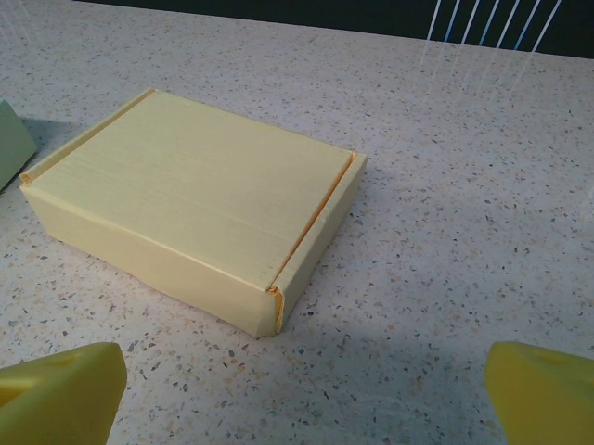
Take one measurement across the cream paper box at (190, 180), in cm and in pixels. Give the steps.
Actual size ~ 11.0 cm
Opposite edges: (143, 281), (223, 111)
Size in pixels = sqrt((223 - 143)**2 + (281 - 111)**2) = 188 px
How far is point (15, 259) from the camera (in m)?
0.202
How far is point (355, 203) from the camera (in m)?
0.236
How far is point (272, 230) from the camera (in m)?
0.166
